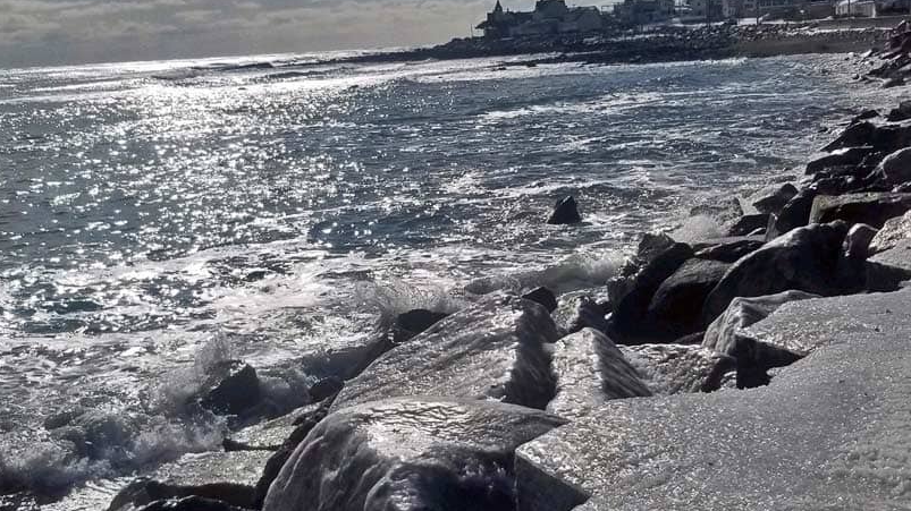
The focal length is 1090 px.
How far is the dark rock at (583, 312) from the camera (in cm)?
705.1
